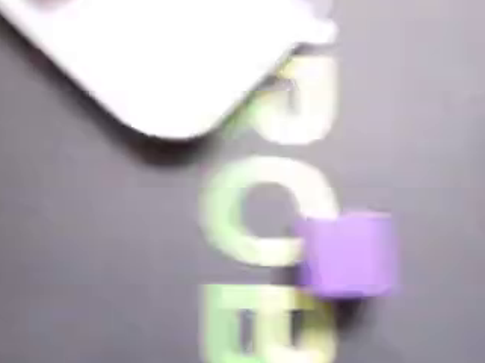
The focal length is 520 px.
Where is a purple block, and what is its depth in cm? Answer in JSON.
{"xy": [349, 262], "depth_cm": 14.5}
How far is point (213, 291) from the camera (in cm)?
16.1
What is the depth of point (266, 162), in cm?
16.4
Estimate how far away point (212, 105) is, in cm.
16.4
